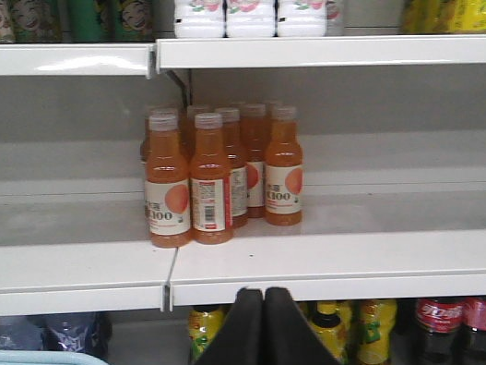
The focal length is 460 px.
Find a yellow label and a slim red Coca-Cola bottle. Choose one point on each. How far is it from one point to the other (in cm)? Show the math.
Yellow label: pixel (376, 311), depth ~ 79.2 cm
Slim red Coca-Cola bottle: pixel (438, 314), depth ~ 79.5 cm
Difference in the image plane ~ 10.7 cm
Depth difference = 79.5 - 79.2 = 0.3 cm
Straight-line distance = sqrt(difference in the image plane**2 + depth difference**2) = sqrt(10.7**2 + 0.3**2) = 10.7 cm
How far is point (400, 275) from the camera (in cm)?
61.2
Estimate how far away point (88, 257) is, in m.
0.67
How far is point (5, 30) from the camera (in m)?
0.60
